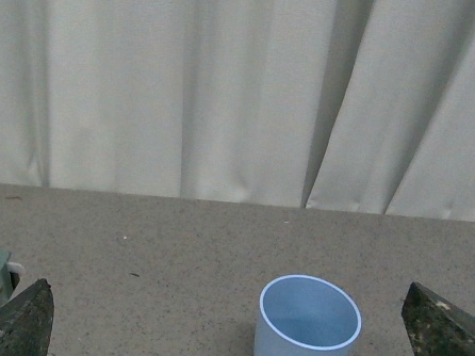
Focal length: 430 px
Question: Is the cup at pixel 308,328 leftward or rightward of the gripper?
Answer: Right

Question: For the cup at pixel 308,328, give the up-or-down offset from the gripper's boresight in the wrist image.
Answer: 212 mm down

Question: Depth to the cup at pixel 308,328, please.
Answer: Approx. 383 mm

